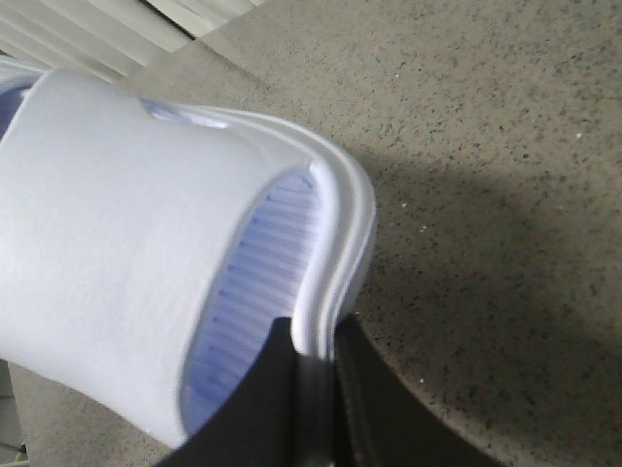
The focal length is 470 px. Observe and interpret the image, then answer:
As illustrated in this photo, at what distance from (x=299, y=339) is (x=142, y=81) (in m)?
1.008

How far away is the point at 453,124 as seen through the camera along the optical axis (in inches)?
11.06

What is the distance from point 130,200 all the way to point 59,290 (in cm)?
3.2

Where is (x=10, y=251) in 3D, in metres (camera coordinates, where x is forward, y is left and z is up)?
(0.143, 0.091, -0.008)

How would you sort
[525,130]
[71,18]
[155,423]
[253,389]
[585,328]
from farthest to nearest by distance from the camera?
[71,18] → [525,130] → [585,328] → [155,423] → [253,389]

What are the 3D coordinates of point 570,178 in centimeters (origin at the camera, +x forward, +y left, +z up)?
(21.4, -11.4, 2.0)

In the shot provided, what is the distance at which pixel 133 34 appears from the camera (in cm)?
90.3

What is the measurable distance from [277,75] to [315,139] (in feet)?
1.255

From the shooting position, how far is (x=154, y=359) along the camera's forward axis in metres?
0.130

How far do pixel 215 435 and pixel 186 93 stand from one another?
2.340ft

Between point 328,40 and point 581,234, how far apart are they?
0.321 m

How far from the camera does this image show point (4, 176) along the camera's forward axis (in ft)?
0.489

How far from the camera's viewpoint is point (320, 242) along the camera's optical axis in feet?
0.369

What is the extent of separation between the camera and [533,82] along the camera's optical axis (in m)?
0.252

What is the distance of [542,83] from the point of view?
247mm

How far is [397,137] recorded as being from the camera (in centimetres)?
31.4

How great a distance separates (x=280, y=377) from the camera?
3.34 inches

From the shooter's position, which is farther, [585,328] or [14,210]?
[585,328]

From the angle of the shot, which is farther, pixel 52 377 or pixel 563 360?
pixel 563 360

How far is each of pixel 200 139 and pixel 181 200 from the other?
23mm

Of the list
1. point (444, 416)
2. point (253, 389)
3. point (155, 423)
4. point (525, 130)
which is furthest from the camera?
point (525, 130)

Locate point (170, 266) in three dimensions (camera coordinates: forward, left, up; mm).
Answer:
(134, 40, -12)

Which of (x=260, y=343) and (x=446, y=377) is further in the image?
(x=446, y=377)
